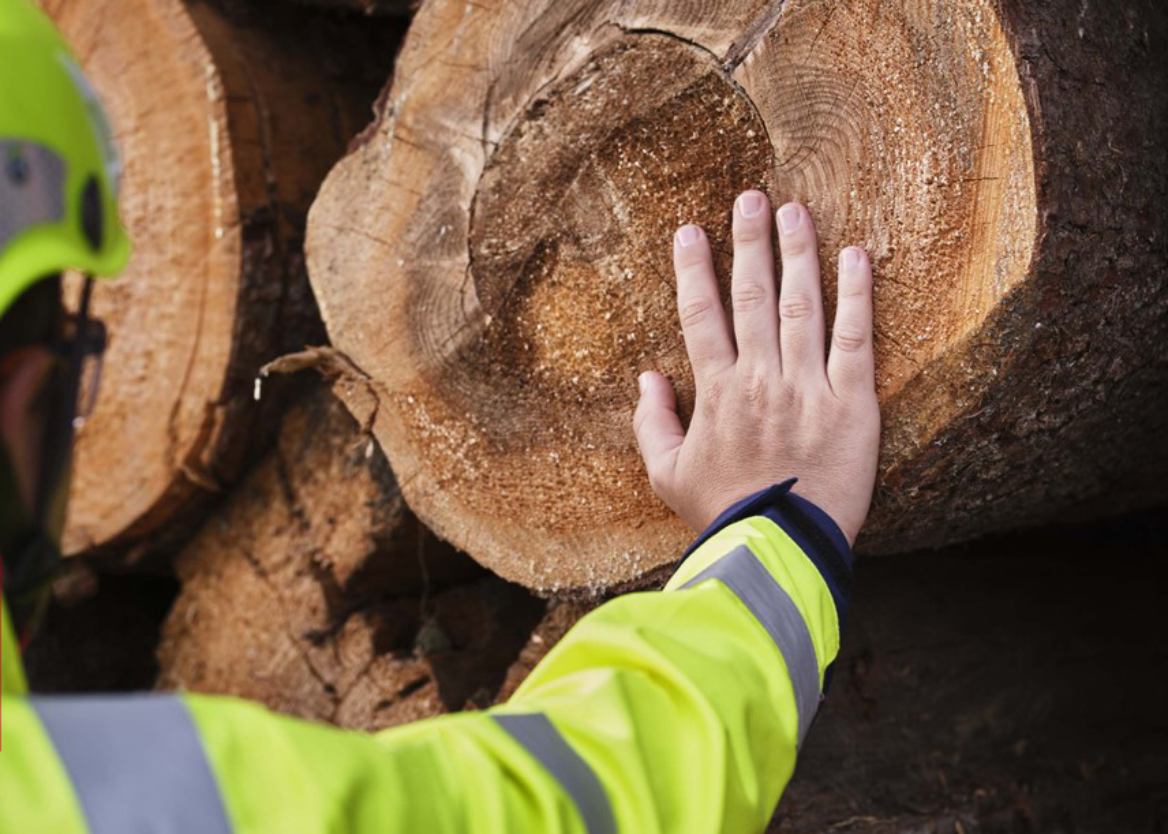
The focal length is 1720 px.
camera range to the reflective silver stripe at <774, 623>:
96.3 centimeters
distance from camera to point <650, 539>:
119.6 centimeters
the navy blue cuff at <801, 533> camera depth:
103.7 centimeters
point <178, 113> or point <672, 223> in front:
Point <672, 223>
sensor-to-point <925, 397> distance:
106.3 centimeters
